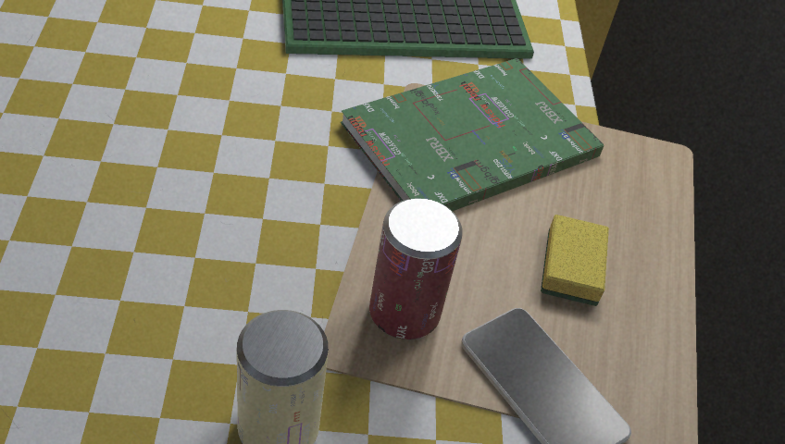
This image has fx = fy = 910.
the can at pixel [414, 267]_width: 2.5 in
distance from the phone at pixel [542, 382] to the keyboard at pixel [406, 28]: 19.7 in
